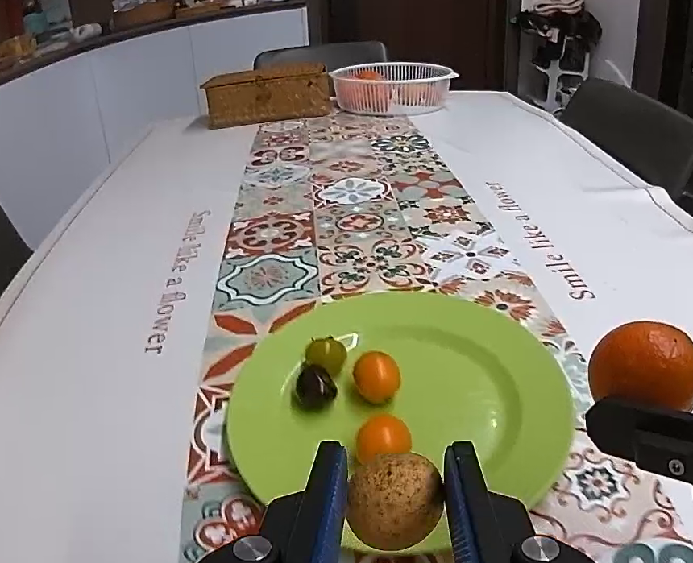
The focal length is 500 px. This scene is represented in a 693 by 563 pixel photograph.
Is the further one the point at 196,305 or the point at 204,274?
the point at 204,274

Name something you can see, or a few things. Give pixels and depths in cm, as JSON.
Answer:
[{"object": "speckled brown fruit", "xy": [395, 502], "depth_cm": 10.6}, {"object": "counter", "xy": [22, 395], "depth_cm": 36.0}]

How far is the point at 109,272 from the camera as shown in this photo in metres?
0.518

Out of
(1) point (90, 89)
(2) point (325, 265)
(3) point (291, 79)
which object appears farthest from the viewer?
(1) point (90, 89)

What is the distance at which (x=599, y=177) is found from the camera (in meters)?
0.654

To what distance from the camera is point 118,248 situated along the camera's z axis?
56.7 centimetres

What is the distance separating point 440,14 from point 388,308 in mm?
2261

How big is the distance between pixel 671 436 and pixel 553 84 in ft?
7.269

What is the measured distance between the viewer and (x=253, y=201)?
633mm

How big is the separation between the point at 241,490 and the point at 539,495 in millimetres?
173

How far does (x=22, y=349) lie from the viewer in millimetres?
416

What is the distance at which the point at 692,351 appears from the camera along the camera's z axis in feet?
0.415

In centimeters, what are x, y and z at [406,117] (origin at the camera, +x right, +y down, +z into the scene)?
(11.3, -32.6, 94.3)

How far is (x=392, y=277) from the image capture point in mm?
455

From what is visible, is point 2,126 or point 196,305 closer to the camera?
point 196,305

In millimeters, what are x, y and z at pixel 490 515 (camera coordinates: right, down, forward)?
(28, 46, 86)

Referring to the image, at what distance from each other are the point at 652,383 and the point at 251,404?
247mm

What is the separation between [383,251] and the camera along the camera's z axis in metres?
0.499
